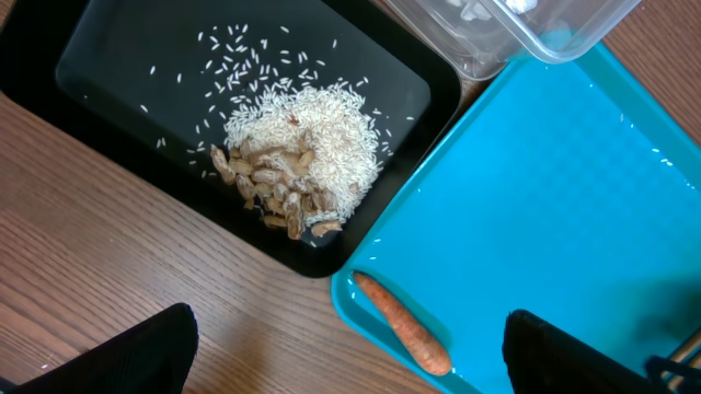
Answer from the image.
> If the wrist camera were remounted upside down, on which side of the carrot would the gripper show up in its photos, left or right?
Right
> In the camera image, with column numbers increasing rightward, does the carrot have a smaller or larger column number than the gripper?
Larger
